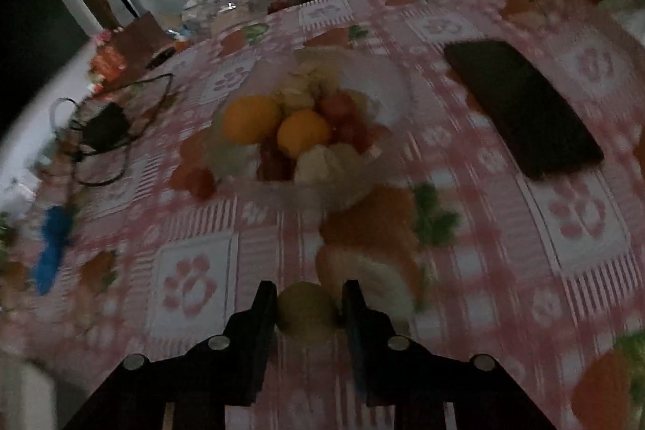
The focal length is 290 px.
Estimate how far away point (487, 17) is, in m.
0.232
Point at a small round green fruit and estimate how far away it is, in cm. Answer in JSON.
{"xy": [306, 312], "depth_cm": 11.2}
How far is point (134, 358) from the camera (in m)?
0.069
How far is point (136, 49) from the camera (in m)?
1.748
